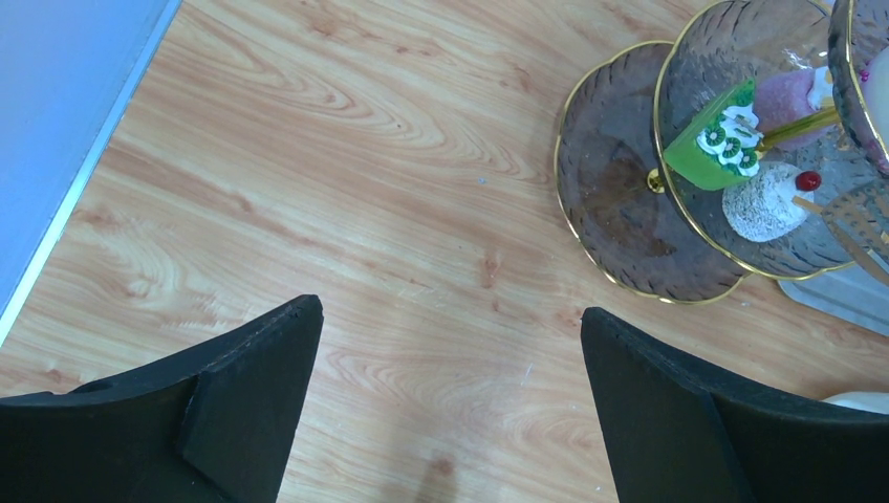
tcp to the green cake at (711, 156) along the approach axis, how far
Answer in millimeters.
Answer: 152 millimeters.
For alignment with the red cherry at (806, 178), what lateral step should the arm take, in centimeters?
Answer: Right 22.6 centimeters.
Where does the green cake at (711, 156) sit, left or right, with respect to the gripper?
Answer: Right.
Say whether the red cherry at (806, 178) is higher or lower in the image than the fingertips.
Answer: Higher.
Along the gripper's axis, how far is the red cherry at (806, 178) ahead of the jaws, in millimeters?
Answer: 146 millimeters.
